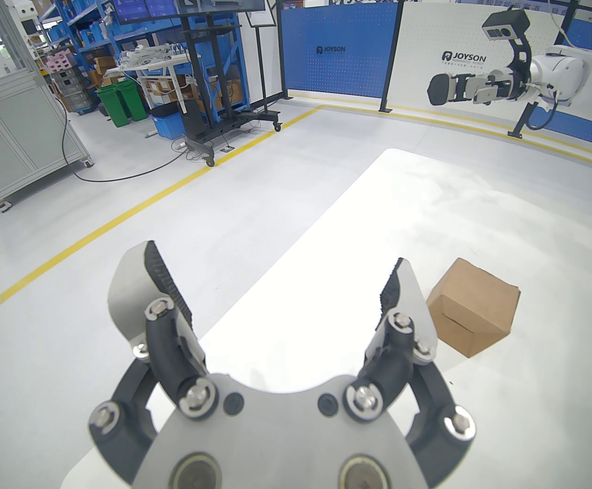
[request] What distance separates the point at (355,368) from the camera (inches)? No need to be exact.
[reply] roughly 11 in
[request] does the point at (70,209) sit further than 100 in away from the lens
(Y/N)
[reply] N
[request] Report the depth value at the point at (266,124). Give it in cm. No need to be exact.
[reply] roughly 267 cm
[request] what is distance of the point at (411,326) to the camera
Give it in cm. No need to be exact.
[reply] roughly 8 cm
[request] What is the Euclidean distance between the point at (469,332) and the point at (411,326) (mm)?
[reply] roughly 274 mm
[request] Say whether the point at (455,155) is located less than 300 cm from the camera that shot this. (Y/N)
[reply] Y
